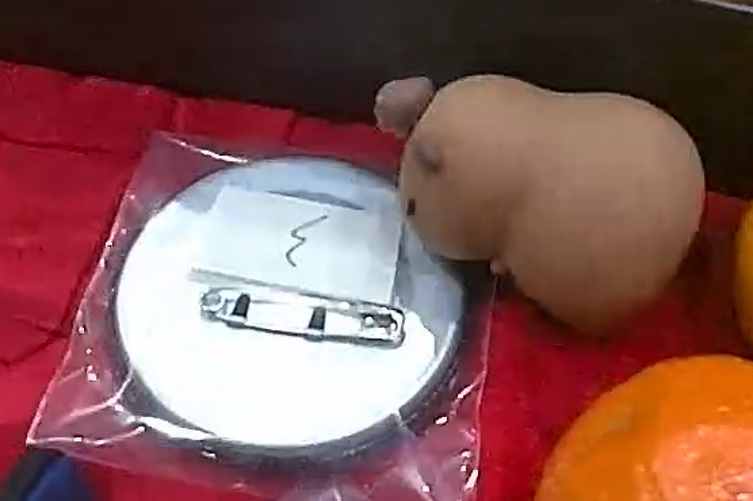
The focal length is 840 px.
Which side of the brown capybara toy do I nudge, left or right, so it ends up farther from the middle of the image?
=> left
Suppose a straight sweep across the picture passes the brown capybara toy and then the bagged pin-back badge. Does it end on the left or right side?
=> left
